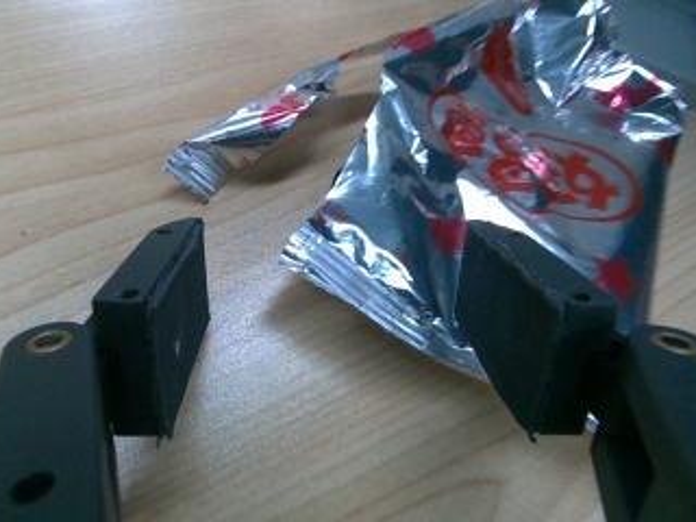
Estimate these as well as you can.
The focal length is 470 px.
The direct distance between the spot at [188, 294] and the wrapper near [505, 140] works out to 0.103 m.
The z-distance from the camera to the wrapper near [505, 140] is 0.142 m.
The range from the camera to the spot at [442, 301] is 0.109 m.
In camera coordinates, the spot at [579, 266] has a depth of 0.123 m.
